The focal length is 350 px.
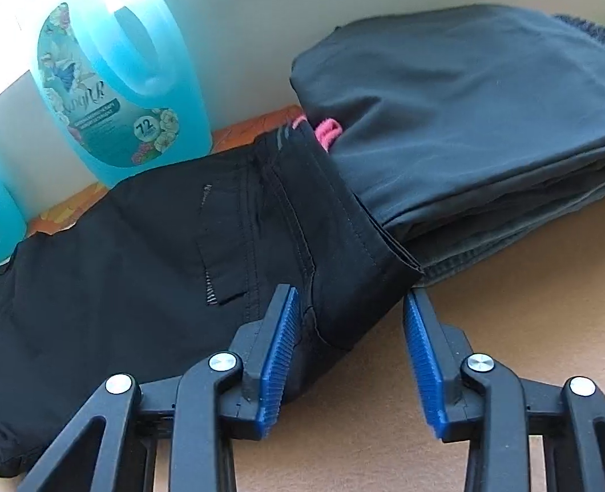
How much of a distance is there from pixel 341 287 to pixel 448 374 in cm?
6.6

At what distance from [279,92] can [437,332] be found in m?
0.33

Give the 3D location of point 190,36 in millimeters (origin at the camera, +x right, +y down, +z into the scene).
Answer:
(-116, -199, 289)

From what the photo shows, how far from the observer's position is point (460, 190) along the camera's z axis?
13.4cm

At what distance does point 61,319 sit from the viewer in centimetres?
24.6

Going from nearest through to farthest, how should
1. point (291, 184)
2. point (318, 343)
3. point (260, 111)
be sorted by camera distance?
point (318, 343), point (291, 184), point (260, 111)

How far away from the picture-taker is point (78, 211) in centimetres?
42.0

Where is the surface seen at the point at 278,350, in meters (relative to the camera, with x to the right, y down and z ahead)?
(-0.007, 0.028, 0.091)

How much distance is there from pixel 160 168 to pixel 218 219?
0.12 metres

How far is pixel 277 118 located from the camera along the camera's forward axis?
0.37 meters

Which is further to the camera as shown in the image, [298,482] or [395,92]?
[395,92]

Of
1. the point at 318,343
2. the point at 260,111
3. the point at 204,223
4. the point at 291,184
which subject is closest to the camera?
the point at 318,343

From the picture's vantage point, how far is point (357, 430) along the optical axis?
0.17m

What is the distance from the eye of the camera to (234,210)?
0.26 meters

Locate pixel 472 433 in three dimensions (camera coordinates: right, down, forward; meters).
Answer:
(0.036, 0.043, 0.064)

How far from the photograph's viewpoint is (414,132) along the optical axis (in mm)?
187

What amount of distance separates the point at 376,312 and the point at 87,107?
1.077 feet

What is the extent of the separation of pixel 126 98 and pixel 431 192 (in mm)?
294

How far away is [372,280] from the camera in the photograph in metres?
0.12

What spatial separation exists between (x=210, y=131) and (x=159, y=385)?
34.3 centimetres

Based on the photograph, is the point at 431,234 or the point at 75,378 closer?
the point at 431,234

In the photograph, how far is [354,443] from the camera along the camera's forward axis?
167 mm
